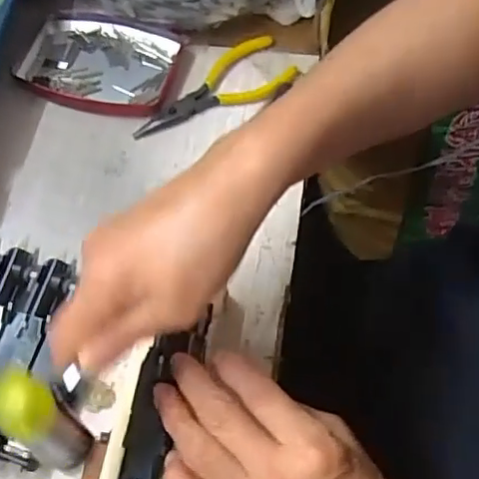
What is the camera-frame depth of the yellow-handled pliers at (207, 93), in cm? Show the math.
Edge pixels: (135, 139), (272, 37)
Physical size across the view ≈ 12.6 cm
Size in the image = √((272 - 135)² + (139 - 37)²) = 171 px
Focal length ≈ 600 px
Depth = focal length × physical size / size in the image = 600 × 12.6 / 171 = 44.2 cm
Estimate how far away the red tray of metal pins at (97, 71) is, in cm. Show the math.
Edge pixels: (31, 45), (170, 85)
Physical size across the view ≈ 11.1 cm
Size in the image = √((170 - 31)² + (85 - 45)²) = 145 px
Depth = focal length × physical size / size in the image = 600 × 11.1 / 145 = 45.9 cm
